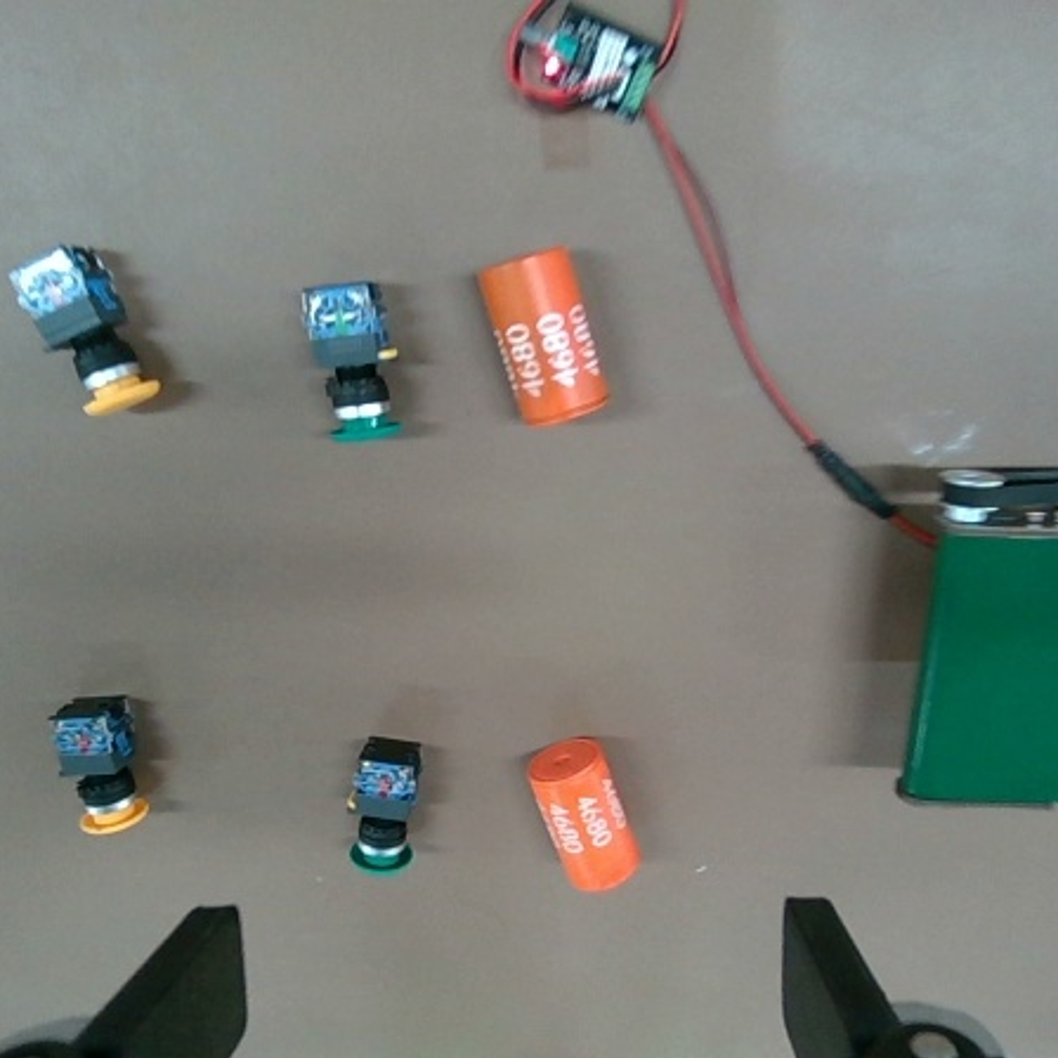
[request] How broad is the orange cylinder at (x=534, y=305)?
[reply] Roughly 45 mm.
[request] From this vantage point, how far off is the orange cylinder at (x=534, y=305)?
[reply] The orange cylinder at (x=534, y=305) sits about 435 mm away.
